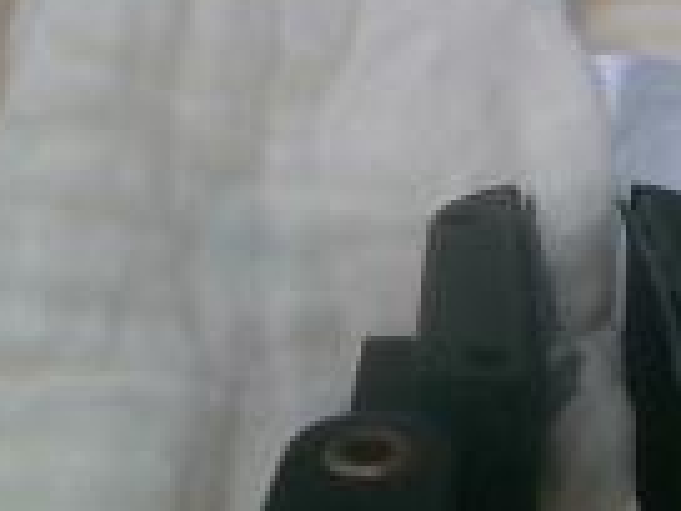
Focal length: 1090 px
[request] When you look at this photo, can you tell me which of the two, the cloth located at (262, 62) or the spot at (563, 423), is positioned farther away from the camera that took it?
[reply] the cloth located at (262, 62)
[request] When you look at this photo, can you tell me which of the two, the spot at (593, 393) or the spot at (398, 57), is positioned farther away from the camera that took it?
[reply] the spot at (398, 57)
[request] When you look at this photo, can you tell me which of the two, the spot at (678, 368) or the spot at (302, 263), is positioned farther away from the camera that took it?
[reply] the spot at (302, 263)
[request] When you look at this photo, can you tell me which of the two, the spot at (162, 483) or the spot at (473, 368), is positioned farther away from the camera that took it?
[reply] the spot at (162, 483)
[request] Please determine how far apart the cloth located at (262, 62) and the spot at (398, 57) are. Answer in millimetres.
[reply] approx. 19mm
